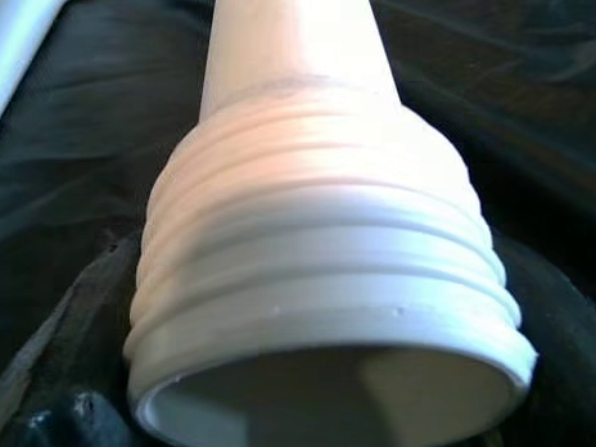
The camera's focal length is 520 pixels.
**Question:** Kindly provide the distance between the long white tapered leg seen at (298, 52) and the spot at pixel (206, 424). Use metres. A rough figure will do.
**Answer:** 0.06

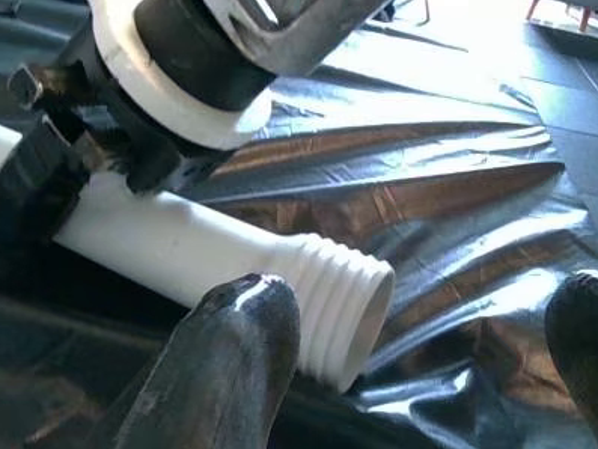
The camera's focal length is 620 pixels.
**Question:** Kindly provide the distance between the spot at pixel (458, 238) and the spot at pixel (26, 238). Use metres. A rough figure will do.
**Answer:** 0.18

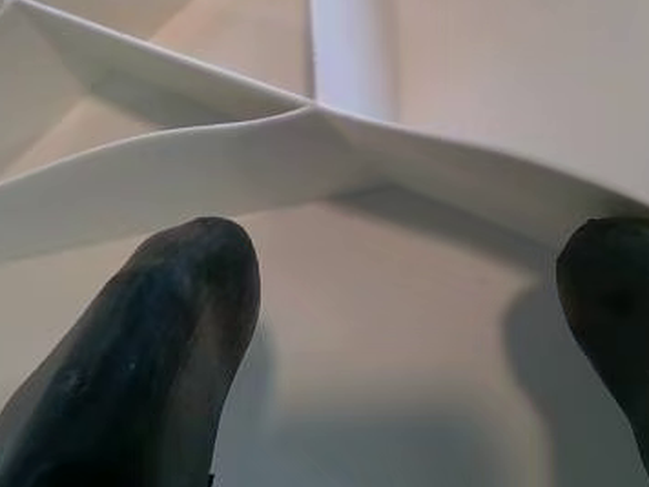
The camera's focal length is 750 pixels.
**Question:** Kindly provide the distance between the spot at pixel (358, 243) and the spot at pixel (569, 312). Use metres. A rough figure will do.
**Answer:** 0.04

